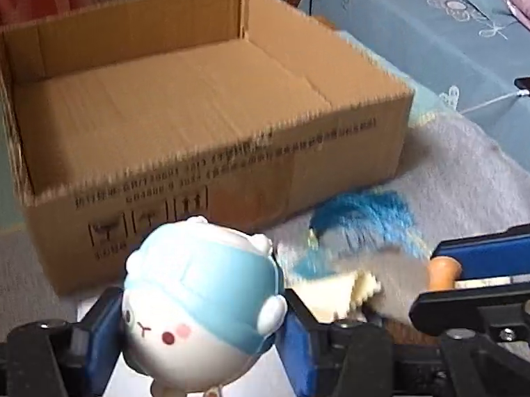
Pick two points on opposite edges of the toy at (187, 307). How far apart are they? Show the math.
Physical span ≈ 4.4 cm
Edges: (125, 338), (277, 265)
Span in the image = √((277 − 125)² + (338 − 265)²) = 169 px
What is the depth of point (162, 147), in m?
0.37
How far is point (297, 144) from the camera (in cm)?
29.8
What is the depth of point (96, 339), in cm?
10.7
